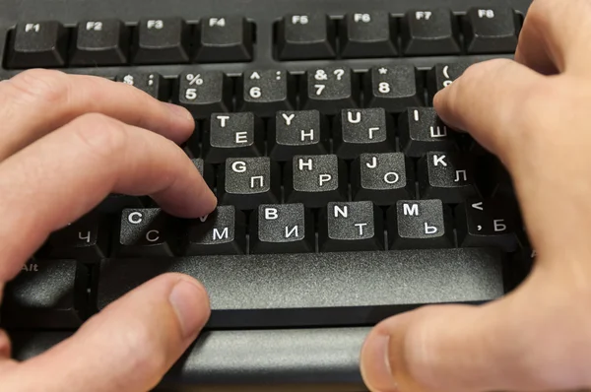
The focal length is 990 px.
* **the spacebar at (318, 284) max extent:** 106 millimetres.
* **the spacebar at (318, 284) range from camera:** 262 millimetres.
